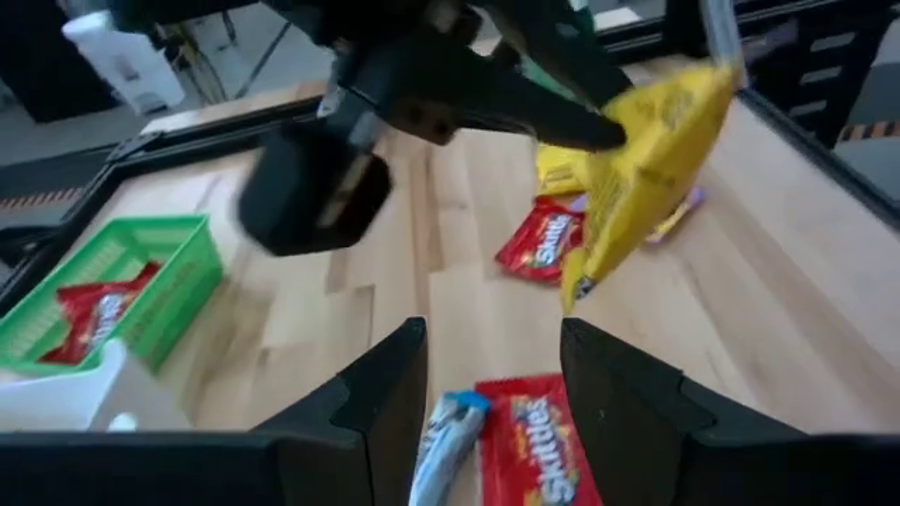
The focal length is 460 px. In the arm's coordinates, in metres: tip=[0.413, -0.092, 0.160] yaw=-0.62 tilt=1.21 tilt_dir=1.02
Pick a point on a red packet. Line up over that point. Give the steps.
Red packet: at (532, 443)
Spot straight below the gripper: below the image
Offset right in the image ≈ 0.004 m
Offset up in the image ≈ 0.047 m
Image right, in the arm's axes = (cos(yaw), sin(yaw)) = (cos(-0.62), sin(-0.62)) = (0.814, -0.581)
Image up, in the arm's axes = (-sin(yaw), cos(yaw)) = (0.581, 0.814)
Move = offset right × image right + offset up × image up = 0.004 × (0.814, -0.581) + 0.047 × (0.581, 0.814) = (0.031, 0.036) m
Target = tip + move = (0.413, -0.092) + (0.031, 0.036) = (0.444, -0.056) m
Distance to move = √(0.031² + 0.036²) = 0.048 m
Lined up before moving (within 0.02 m)? 0.048 ≥ 0.02, so no
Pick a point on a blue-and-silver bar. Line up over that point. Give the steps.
Blue-and-silver bar: at (449, 439)
Spot straight below the gripper: below the image
Offset right in the image ≈ -0.038 m
Offset up in the image ≈ 0.049 m
Image right, in the arm's axes = (cos(yaw), sin(yaw)) = (cos(-0.62), sin(-0.62)) = (0.814, -0.581)
Image up, in the arm's axes = (-sin(yaw), cos(yaw)) = (0.581, 0.814)
Move = offset right × image right + offset up × image up = -0.038 × (0.814, -0.581) + 0.049 × (0.581, 0.814) = (-0.002, 0.062) m
Target = tip + move = (0.413, -0.092) + (-0.002, 0.062) = (0.411, -0.030) m
Distance to move = √((-0.002)² + 0.062²) = 0.062 m
Lined up before moving (within 0.02 m)? 0.062 ≥ 0.02, so no
